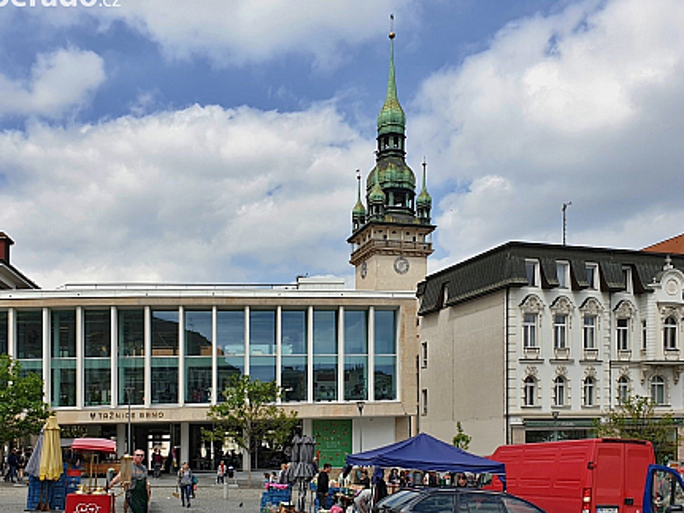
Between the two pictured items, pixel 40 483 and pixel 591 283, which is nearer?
pixel 40 483

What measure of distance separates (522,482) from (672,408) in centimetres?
3296

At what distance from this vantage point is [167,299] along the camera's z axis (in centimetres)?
6494

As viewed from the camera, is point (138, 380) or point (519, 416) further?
point (138, 380)

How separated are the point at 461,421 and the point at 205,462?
19075mm

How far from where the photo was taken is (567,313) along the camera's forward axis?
2065 inches

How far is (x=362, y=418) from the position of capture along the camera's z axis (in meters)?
67.5

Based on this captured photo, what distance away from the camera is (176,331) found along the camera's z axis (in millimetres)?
65303

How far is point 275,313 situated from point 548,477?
45185 mm

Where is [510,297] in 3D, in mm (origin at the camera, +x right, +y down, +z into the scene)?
(8582, 2115, 51281)

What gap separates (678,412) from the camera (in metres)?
53.8

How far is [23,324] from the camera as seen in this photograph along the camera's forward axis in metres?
64.6

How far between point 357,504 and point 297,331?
4257 centimetres

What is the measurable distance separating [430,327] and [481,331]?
8145mm

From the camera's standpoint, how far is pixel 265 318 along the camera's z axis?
66.9 meters

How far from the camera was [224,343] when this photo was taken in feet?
217

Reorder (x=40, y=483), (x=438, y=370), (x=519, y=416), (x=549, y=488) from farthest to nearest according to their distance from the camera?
(x=438, y=370), (x=519, y=416), (x=40, y=483), (x=549, y=488)

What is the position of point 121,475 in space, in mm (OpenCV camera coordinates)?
(-5305, 5266, 23899)

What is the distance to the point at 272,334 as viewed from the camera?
66.7 metres

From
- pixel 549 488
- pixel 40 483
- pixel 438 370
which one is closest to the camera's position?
pixel 549 488

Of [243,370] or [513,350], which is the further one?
[243,370]

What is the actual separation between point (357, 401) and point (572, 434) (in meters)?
18.5

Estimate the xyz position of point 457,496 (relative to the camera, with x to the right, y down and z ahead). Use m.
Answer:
(2.02, 4.18, 17.38)
